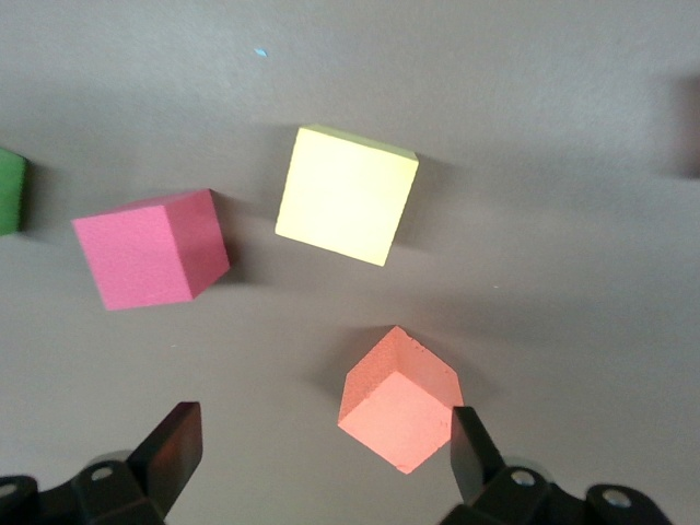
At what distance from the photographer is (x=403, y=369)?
10.50 inches

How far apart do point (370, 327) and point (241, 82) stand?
0.19 m

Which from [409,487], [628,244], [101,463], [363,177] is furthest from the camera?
[409,487]

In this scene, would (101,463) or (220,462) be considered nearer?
(101,463)

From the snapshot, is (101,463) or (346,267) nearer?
(101,463)

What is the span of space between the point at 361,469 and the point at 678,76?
0.36 m

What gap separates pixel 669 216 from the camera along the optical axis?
269mm

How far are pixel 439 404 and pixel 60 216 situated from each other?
0.30 meters

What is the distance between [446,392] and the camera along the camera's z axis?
28.4cm

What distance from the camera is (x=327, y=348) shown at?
12.90 inches

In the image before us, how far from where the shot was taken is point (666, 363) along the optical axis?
11.96 inches

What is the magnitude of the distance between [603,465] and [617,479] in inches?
0.75

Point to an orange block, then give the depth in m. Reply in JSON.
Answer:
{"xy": [399, 399], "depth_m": 0.268}

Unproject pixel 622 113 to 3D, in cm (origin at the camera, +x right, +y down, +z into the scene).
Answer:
(16.1, -9.2, 25.1)

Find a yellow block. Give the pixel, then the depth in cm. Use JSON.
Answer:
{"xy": [347, 196], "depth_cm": 22.4}

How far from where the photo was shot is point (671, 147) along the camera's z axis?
0.26 metres

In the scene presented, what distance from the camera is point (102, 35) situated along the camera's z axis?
265 millimetres

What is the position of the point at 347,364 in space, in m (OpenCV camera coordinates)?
(-0.005, 0.076, 0.331)

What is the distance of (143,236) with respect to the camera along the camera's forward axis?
9.66 inches
